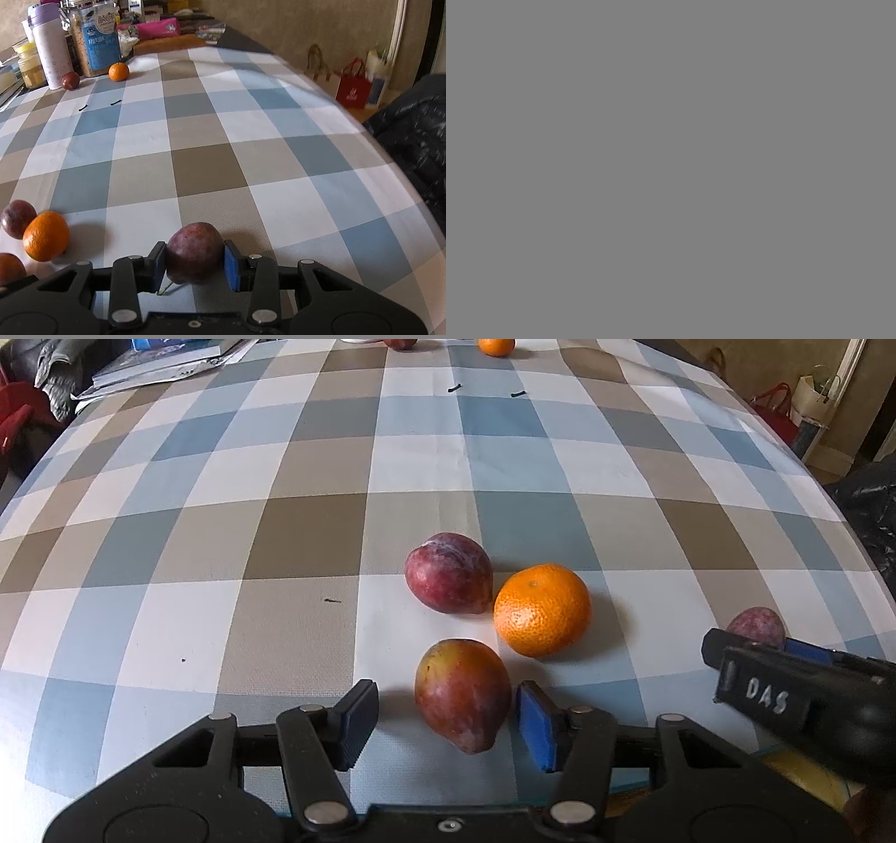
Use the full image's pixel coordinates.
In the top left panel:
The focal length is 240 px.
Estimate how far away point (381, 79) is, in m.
1.505
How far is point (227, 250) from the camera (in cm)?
11.9
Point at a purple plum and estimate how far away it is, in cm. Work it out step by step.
Location: (194, 252)
Edge pixels: (193, 223), (197, 282)
Span in pixels = sqrt((197 - 193)**2 + (282 - 223)**2) = 59 px
Actual span ~ 3.3 cm
Depth = focal length * actual span / span in pixels = 240 * 3.3 / 59 = 13.4 cm
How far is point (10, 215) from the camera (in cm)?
15.8
